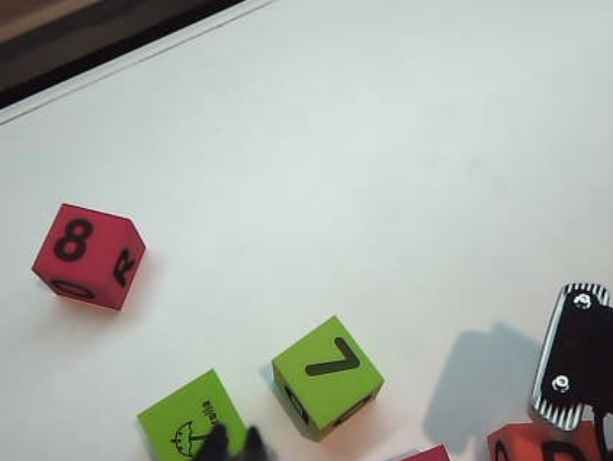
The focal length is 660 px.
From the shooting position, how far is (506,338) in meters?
0.470

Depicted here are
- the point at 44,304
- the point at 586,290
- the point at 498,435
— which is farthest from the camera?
the point at 44,304

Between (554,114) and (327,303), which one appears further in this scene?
(554,114)

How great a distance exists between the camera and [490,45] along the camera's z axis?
578mm

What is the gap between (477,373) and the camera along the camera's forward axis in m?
0.461

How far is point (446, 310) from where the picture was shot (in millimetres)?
478

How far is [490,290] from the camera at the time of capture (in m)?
0.485

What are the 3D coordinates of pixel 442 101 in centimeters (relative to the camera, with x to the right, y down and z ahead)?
(11.5, -11.0, 55.4)

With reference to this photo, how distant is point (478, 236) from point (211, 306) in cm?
20.7

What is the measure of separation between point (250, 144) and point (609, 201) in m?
0.285

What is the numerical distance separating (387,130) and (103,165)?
232 millimetres

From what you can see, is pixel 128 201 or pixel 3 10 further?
pixel 3 10

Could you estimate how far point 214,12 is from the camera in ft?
1.945

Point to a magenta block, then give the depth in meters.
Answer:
(87, 256), 0.440 meters

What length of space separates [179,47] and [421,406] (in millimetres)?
361

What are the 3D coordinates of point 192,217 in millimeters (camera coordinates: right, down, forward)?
(-88, -10, 508)

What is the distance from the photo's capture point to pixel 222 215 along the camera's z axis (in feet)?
1.669

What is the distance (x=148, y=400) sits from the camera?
0.452 m
